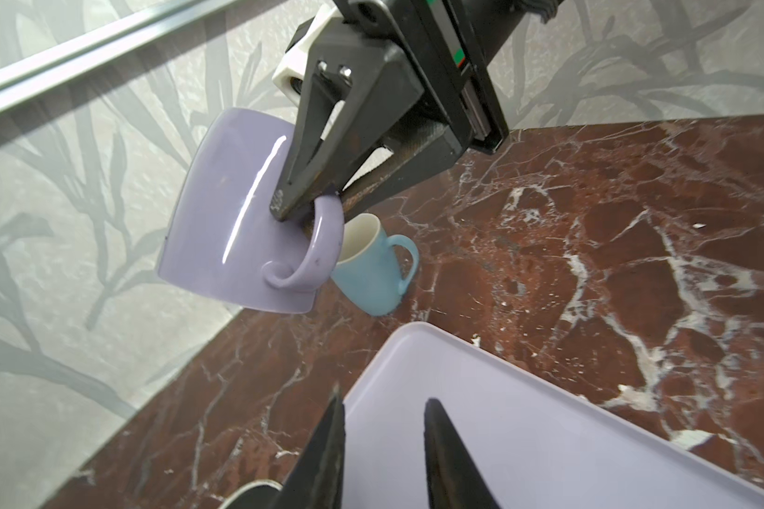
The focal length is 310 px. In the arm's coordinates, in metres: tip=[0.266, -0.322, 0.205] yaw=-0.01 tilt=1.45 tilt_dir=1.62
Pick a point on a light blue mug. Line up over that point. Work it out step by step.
Light blue mug: pixel (368, 270)
Spot straight below the gripper: below the picture
Error right in the picture ≈ -0.070 m
Error up in the picture ≈ 0.216 m
Picture right, in the arm's axes = (cos(yaw), sin(yaw)) = (cos(-0.01), sin(-0.01)) = (1.000, -0.010)
Picture up, in the arm's axes = (-sin(yaw), cos(yaw)) = (0.010, 1.000)
Move = error right · picture right + error up · picture up = -0.070 · (1.000, -0.010) + 0.216 · (0.010, 1.000) = (-0.068, 0.217) m
New position = tip + move = (0.266, -0.322) + (-0.068, 0.217) = (0.198, -0.105) m
Length of the move = √((-0.068)² + 0.217²) = 0.227 m
Lined up already (within 0.02 m)? 0.227 ≥ 0.02, so no
